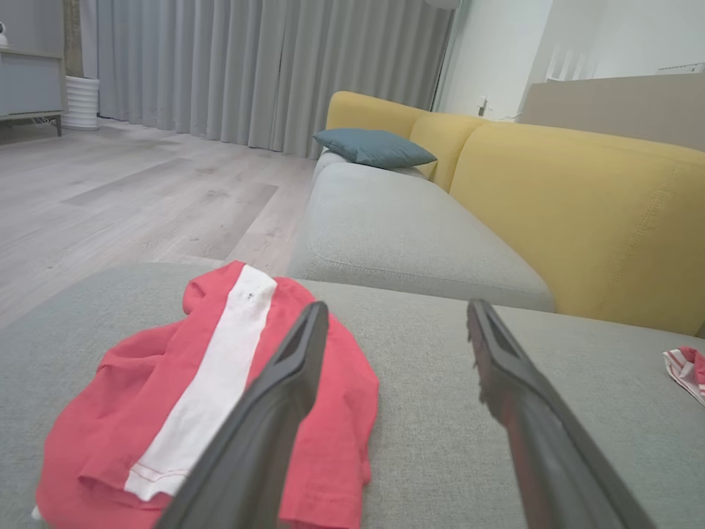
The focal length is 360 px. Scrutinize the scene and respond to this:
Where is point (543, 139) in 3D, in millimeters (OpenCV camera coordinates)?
(562, -371, 1009)

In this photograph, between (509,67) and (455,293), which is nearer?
(455,293)

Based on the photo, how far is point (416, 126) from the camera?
263.5 centimetres

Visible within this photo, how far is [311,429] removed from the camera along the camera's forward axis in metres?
0.230

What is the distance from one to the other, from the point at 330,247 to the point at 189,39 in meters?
3.523

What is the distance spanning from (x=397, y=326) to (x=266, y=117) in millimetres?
3606

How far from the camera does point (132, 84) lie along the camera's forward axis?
3.447 meters

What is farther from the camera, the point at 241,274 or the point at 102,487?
the point at 241,274

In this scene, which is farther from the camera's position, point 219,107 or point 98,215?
point 219,107

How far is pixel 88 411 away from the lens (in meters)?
0.231

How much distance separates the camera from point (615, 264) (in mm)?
648

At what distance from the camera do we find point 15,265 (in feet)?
3.549

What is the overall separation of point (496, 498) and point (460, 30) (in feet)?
11.718

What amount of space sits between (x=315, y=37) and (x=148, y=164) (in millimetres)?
1967

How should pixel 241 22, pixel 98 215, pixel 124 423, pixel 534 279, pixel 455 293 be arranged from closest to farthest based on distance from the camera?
pixel 124 423, pixel 455 293, pixel 534 279, pixel 98 215, pixel 241 22

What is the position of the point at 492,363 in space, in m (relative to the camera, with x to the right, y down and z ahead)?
(0.031, 0.022, 0.077)

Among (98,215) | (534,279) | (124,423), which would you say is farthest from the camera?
(98,215)

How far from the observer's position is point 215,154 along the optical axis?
298.7cm

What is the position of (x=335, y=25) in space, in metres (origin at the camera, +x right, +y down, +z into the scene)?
(-0.149, -2.137, 3.294)

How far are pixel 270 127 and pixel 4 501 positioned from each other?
12.321 ft

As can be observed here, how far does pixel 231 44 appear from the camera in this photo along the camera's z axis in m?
3.317

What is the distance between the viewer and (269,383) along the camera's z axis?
7.7 cm

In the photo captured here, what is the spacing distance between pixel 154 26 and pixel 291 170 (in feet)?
5.770
